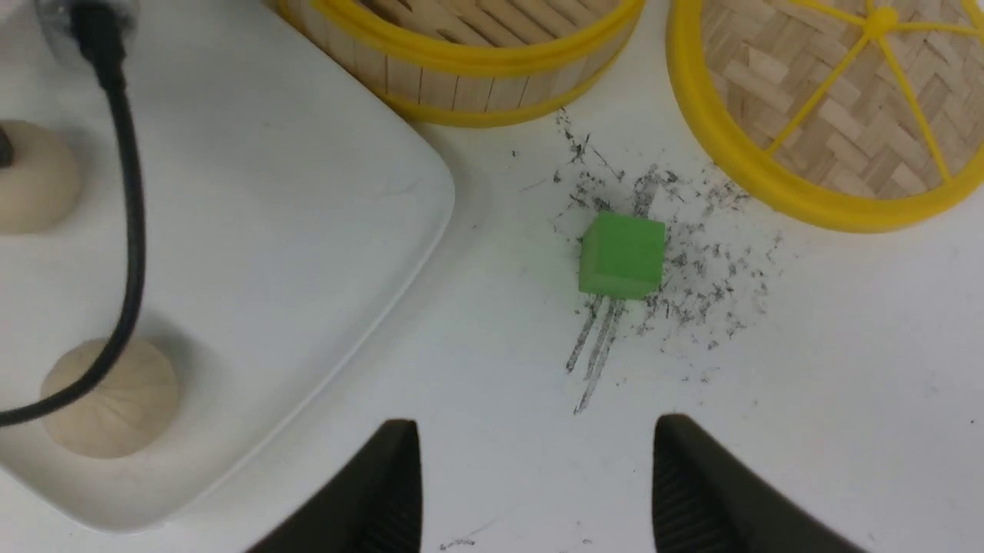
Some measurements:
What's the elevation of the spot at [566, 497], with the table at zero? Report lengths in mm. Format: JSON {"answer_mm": 0}
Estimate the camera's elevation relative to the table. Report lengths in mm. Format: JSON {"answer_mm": 354}
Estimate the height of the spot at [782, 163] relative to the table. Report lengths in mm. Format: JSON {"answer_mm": 20}
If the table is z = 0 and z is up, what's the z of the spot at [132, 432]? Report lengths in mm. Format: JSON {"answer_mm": 37}
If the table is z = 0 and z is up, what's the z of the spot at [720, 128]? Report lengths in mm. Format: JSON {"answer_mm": 18}
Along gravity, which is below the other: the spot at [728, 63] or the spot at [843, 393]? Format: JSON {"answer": "spot at [843, 393]"}
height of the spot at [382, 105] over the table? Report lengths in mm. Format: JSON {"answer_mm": 24}
